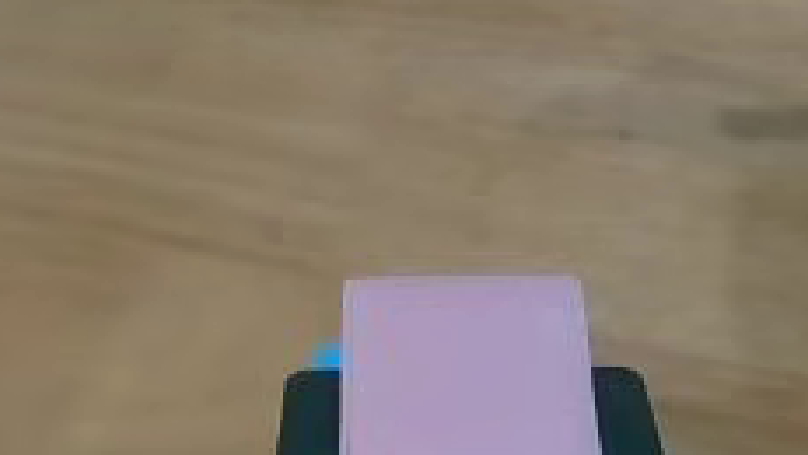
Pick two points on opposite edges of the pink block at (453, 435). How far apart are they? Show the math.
Physical size ≈ 2.9 cm
Opposite edges: (344, 435), (596, 435)
Size in pixels = 596 - 344 = 252 px
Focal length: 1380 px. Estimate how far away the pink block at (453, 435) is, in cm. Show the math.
Depth = focal length * physical size / size in pixels = 1380 * 2.9 / 252 = 15.9 cm
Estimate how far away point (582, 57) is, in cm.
35.3
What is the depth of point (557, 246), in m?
0.313
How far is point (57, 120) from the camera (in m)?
0.372
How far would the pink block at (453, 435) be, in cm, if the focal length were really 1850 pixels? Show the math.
Depth = focal length * physical size / size in pixels = 1850 * 2.9 / 252 = 21.3 cm
